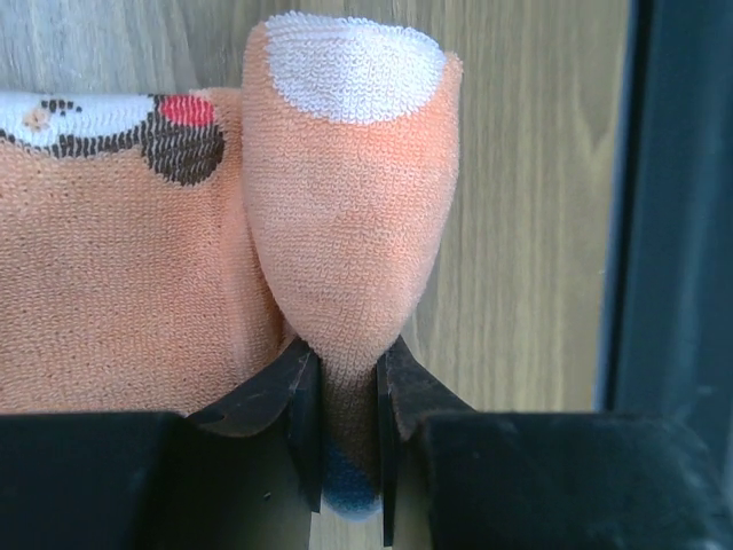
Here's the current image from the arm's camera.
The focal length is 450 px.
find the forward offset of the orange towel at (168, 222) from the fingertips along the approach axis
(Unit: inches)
0.4 inches
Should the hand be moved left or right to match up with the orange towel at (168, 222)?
Left
